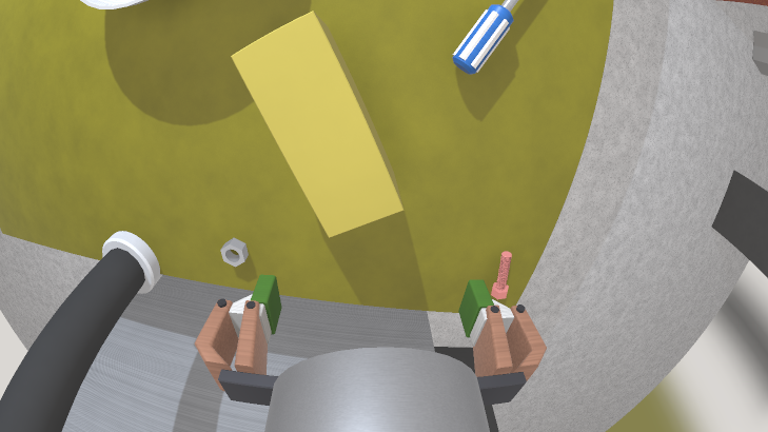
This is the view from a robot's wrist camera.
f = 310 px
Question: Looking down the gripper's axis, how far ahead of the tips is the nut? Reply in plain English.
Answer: 14cm along the approach axis.

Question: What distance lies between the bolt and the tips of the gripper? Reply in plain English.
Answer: I'd put it at 22cm.

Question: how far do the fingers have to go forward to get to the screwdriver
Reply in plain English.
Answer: The screwdriver is 13cm ahead.

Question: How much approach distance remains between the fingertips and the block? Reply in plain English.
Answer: About 7cm.

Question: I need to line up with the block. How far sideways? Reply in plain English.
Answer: 3cm left to line up with the block.

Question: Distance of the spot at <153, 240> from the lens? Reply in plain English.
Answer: 33cm or so.

